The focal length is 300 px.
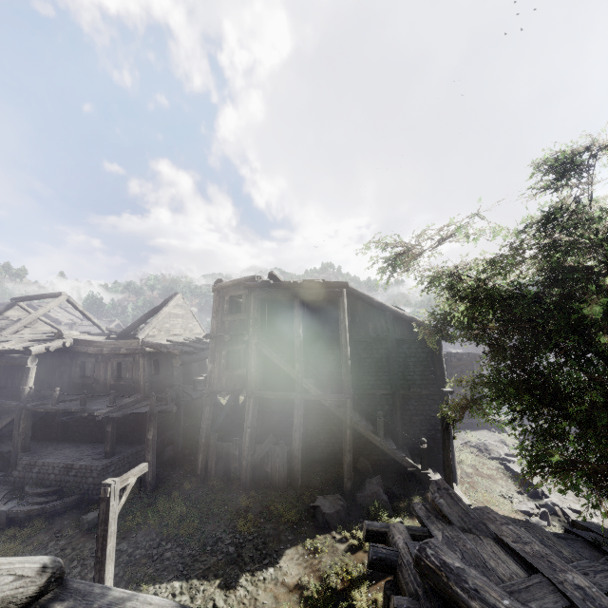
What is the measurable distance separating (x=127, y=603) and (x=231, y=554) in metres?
9.38

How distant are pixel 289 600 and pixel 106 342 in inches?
603

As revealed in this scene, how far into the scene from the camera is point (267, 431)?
16672mm

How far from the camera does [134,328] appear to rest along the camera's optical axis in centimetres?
2036

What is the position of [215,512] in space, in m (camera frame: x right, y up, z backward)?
(-3.67, -8.61, -12.55)

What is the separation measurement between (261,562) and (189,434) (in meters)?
9.03

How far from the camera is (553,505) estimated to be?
1384 cm

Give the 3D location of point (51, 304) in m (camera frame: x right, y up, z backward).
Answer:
(-18.07, -0.03, -21.78)

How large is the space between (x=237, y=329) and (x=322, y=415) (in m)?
6.57

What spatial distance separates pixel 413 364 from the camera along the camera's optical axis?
16.4m

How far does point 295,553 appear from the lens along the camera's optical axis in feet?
35.2

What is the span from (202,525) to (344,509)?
18.5ft

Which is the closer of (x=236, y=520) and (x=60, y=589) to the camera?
(x=60, y=589)

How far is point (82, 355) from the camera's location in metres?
17.8

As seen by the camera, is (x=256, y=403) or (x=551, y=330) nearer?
(x=551, y=330)

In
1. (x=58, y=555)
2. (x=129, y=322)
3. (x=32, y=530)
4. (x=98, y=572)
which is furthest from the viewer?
(x=129, y=322)

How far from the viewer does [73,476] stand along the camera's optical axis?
44.1 feet

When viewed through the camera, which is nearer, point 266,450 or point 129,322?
point 266,450

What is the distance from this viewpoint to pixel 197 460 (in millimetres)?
16266

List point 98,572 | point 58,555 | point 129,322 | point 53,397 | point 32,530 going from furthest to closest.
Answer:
1. point 129,322
2. point 53,397
3. point 32,530
4. point 58,555
5. point 98,572

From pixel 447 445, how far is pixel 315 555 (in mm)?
6386

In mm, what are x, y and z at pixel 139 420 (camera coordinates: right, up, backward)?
(-9048, -6388, -16688)

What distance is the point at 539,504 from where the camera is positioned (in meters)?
14.1
